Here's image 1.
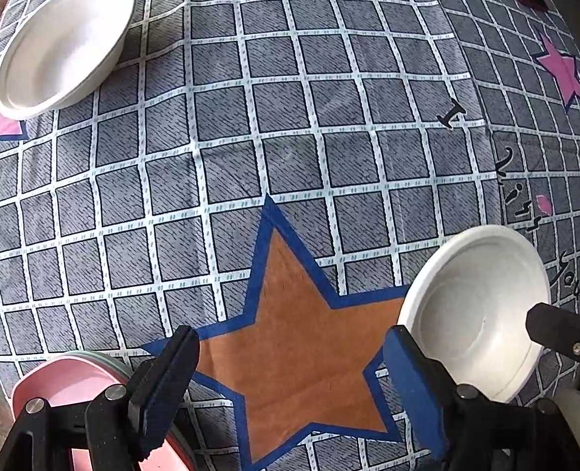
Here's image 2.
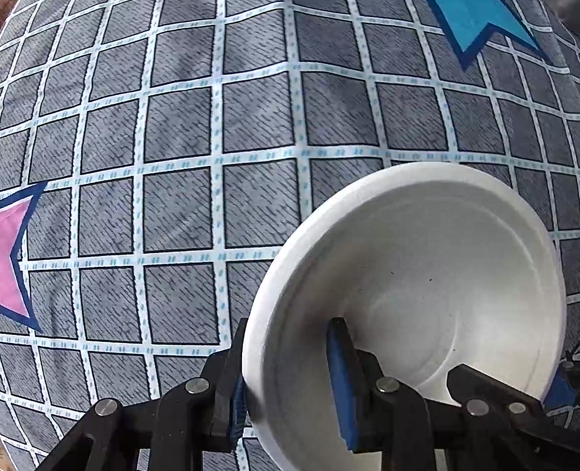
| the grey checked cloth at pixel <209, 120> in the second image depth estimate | 18cm. |
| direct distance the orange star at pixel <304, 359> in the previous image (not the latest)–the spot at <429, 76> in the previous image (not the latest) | 25cm. |
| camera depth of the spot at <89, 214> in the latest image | 17cm. |
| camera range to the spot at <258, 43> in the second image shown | 18cm. |
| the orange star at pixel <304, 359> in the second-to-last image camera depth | 20cm. |
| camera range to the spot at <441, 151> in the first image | 21cm. |
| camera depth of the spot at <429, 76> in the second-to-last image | 21cm. |
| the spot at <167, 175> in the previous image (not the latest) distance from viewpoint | 20cm. |
